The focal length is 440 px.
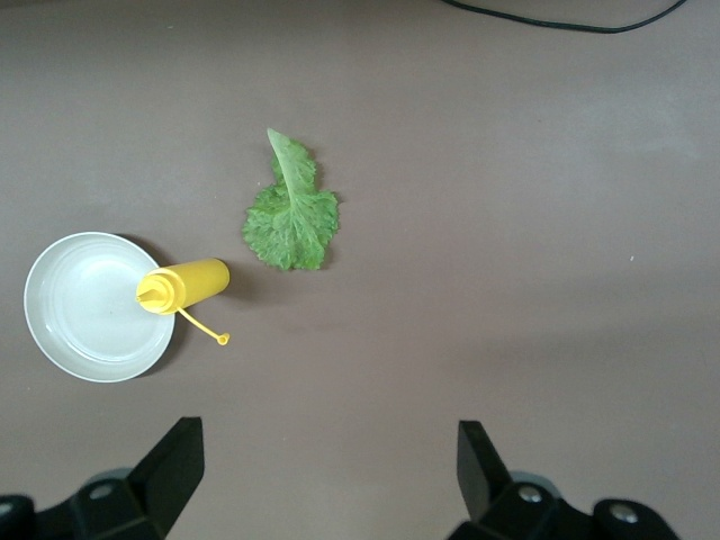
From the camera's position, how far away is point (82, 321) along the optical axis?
0.58 metres

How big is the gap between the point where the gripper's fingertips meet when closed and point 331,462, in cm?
47.9

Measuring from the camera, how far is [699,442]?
22.46 inches

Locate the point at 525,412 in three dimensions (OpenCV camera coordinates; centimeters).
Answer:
(21.6, 18.7, 57.5)

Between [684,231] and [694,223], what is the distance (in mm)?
15

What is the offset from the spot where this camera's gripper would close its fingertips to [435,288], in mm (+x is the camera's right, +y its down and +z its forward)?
(104, -38, 395)

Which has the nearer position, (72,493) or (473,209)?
(473,209)

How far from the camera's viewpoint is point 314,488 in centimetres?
60.4

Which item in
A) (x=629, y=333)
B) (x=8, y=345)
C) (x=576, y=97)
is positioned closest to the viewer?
(x=576, y=97)

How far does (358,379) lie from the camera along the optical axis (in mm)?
579

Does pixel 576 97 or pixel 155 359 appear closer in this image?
pixel 576 97

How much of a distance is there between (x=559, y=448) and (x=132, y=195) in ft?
2.15

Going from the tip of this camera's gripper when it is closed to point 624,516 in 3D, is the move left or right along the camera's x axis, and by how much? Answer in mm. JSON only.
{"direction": "right", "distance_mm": 67}

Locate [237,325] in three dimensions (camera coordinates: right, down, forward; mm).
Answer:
(-166, 71, 577)

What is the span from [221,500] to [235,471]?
0.164 feet

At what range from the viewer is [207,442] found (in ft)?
1.97

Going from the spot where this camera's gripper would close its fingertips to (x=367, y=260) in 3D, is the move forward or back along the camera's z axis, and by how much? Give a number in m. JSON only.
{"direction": "forward", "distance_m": 0.394}

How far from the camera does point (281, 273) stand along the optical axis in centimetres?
56.5

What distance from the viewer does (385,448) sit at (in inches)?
23.24

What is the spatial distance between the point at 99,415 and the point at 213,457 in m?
0.17

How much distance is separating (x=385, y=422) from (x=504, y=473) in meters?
0.49

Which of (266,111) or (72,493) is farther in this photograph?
(72,493)

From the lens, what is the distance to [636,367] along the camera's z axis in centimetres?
56.1

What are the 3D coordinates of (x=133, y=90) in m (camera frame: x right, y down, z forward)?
(-0.288, -0.228, 0.542)

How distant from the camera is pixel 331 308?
0.57 m

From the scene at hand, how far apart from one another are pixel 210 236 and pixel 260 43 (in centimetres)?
24.7

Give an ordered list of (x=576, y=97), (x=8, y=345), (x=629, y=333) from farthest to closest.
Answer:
(x=8, y=345)
(x=629, y=333)
(x=576, y=97)
